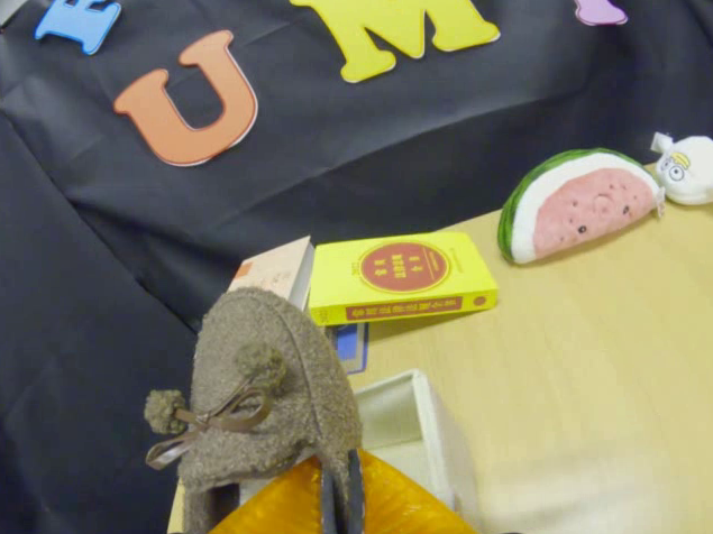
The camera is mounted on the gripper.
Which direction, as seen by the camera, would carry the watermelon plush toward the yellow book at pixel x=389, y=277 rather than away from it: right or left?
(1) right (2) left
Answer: 2
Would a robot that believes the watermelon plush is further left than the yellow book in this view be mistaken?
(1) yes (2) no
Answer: 1
